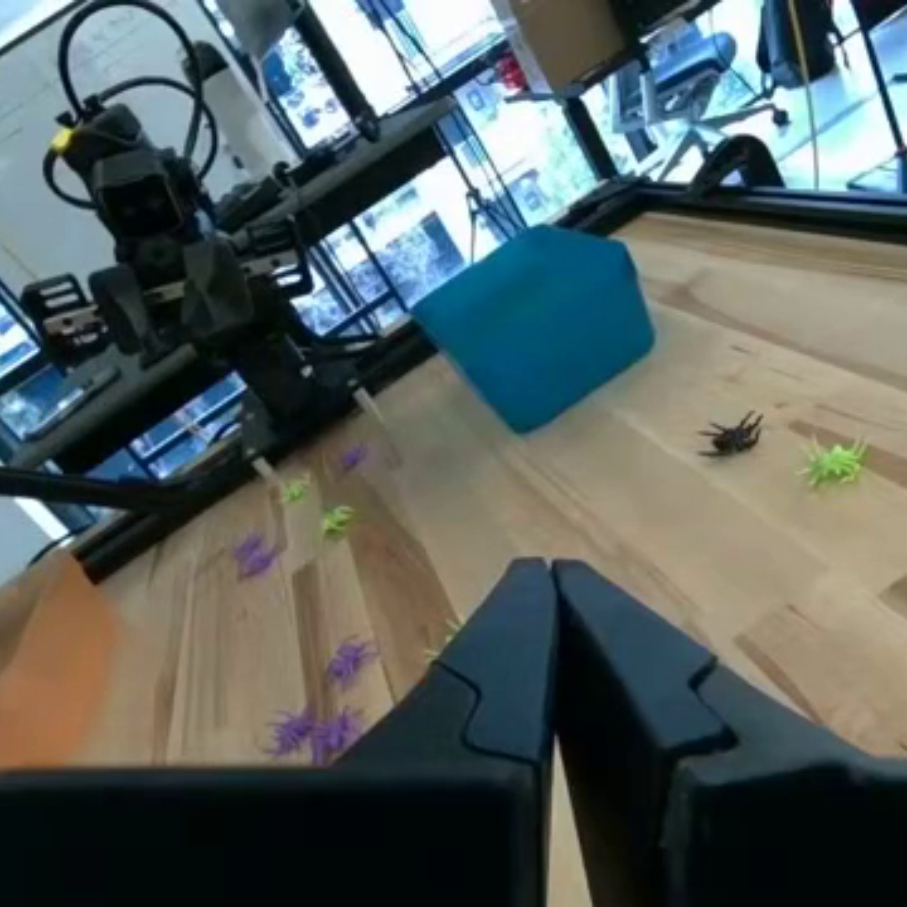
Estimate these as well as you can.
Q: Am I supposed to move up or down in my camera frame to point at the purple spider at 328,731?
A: Down from the camera's view.
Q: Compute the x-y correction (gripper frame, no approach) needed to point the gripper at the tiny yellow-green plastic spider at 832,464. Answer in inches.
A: Move the gripper 5.3in right and 2.7in down.
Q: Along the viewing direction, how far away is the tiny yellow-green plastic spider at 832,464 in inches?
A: Maybe 13.5in.
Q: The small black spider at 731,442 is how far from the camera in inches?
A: The small black spider at 731,442 sits about 15.5in away.
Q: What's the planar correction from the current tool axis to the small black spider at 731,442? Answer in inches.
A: Move 4.3in right and 3.1in down.
